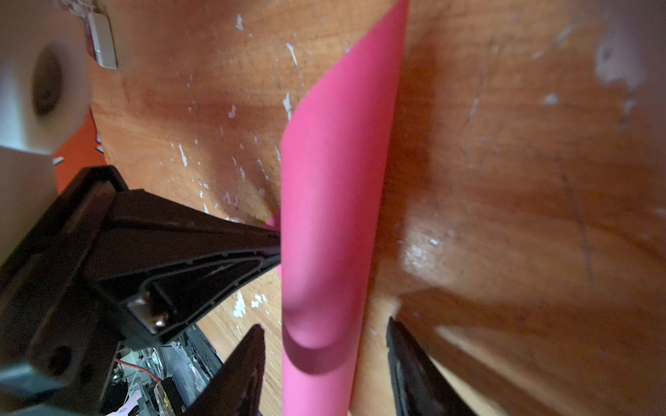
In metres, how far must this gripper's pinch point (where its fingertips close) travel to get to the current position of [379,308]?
0.026

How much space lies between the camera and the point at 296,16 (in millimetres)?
98

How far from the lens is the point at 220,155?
0.559 ft

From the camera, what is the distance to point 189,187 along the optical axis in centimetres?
22.7

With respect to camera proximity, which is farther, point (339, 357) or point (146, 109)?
point (146, 109)

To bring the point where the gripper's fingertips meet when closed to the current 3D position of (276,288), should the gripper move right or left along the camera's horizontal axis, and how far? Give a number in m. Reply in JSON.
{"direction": "left", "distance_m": 0.034}

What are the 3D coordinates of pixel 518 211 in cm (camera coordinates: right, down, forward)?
(5.3, 0.2, 6.5)

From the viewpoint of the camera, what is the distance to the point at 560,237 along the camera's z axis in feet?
0.198

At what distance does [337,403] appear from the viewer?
11.0 cm

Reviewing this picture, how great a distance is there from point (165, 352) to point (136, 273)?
0.709m

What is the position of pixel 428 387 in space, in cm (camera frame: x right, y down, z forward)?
(2.8, 4.6, 6.3)

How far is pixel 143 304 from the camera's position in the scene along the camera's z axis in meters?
0.106

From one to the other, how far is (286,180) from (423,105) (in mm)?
50

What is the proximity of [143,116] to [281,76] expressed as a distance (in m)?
0.248

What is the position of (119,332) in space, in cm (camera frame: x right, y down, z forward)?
(-9.6, 5.6, 10.9)

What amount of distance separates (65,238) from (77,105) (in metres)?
0.051

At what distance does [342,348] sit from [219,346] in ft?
0.835

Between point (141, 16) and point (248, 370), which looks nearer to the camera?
point (248, 370)

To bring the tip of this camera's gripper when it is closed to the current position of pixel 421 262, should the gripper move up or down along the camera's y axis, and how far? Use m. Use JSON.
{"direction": "up", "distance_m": 0.030}

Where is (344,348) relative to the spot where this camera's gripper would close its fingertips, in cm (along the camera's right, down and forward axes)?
(0.7, 0.5, 0.0)

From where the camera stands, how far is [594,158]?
0.053 m

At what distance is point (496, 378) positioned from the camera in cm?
7.9

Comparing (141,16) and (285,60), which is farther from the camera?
(141,16)

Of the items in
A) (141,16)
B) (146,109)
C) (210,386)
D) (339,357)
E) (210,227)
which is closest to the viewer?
(210,386)

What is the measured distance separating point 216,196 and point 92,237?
98 mm

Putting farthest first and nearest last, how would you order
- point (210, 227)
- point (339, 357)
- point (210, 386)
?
point (210, 227), point (339, 357), point (210, 386)

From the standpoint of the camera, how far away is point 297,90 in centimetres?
10.7
